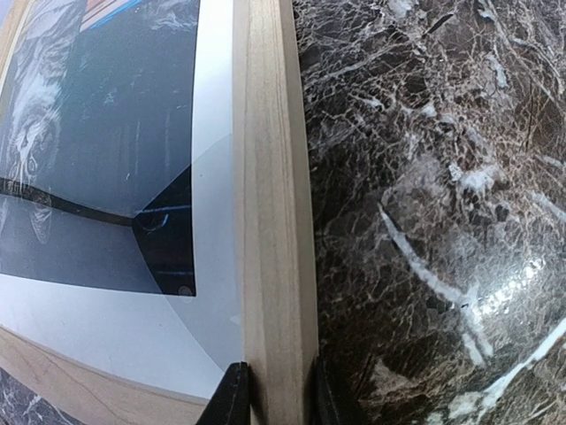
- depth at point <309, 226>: 4 in
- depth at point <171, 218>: 5 in
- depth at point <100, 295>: 5 in
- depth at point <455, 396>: 3 in
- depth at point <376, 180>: 4 in
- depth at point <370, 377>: 4 in
